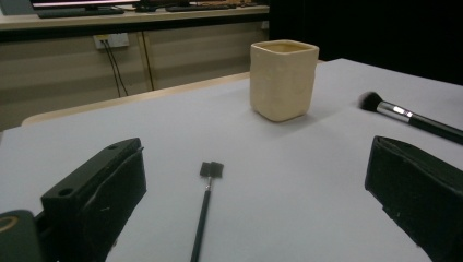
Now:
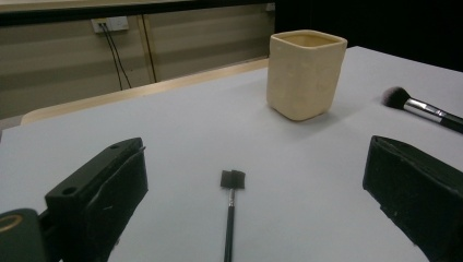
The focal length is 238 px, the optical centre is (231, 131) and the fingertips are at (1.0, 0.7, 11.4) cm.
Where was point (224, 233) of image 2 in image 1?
[199, 213]
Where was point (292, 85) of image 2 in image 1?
[270, 88]
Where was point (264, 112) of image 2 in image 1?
[248, 115]
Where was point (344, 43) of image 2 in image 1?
[316, 50]
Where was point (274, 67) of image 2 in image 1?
[254, 72]
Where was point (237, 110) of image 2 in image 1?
[223, 113]
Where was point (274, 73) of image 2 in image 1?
[255, 78]
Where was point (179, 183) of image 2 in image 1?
[163, 173]
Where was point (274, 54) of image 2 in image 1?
[254, 60]
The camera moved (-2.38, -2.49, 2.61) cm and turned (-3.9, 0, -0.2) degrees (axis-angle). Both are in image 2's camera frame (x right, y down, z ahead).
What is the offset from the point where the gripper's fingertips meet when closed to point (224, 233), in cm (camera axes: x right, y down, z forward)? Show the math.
Match in image 1: (199, 213)
Lens distortion: small
With the camera's turn undone = (199, 213) rotated by (3.9, 0, 0.2) degrees = (199, 195)
Shift in y = 195 - 233 = -38 px
Pixels from centre = 195 - 131 = 64 px
Depth = (focal length * move down - pixels from centre * move ahead) / shift = (238 * (-2.49) - 64 * 2.61) / (-38) = (-592.62 - 167.04) / (-38) = -759.66 / (-38) = 20.0 cm
Right of the camera = (x - centre x) * depth / focal length = (224 - 231) * 20.0 / 238 = -0.6 cm
Down from the camera = (y - centre y) * depth / focal length = (233 - 131) * 20.0 / 238 = 8.6 cm
Offset = (right, down, depth) - fingertips = (-0.6, 8.6, 20.0) - (1.0, 0.7, 11.4) = (-1.6, 7.9, 8.6) cm
Would the fingertips close on that exact spot? no
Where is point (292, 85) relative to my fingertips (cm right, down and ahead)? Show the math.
Match in image 1: (270, 88)
Lens distortion: small
With the camera's turn undone = (270, 88) rotated by (3.9, 0, 0.2) degrees = (271, 71)
Shift in x = 271 - 292 = -21 px
Pixels from centre = 271 - 231 = 40 px
Depth = (focal length * move right - pixels from centre * move ahead) / shift = (238 * (-2.38) - 40 * 2.61) / (-21) = (-566.44 - 104.4) / (-21) = -670.84 / (-21) = 31.9 cm
Right of the camera = (x - centre x) * depth / focal length = (292 - 231) * 31.9 / 238 = 8.2 cm
Down from the camera = (y - centre y) * depth / focal length = (85 - 131) * 31.9 / 238 = -6.2 cm
Offset = (right, down, depth) - fingertips = (8.2, -6.2, 31.9) - (1.0, 0.7, 11.4) = (7.2, -6.9, 20.5) cm
Would the fingertips close on that exact spot? no
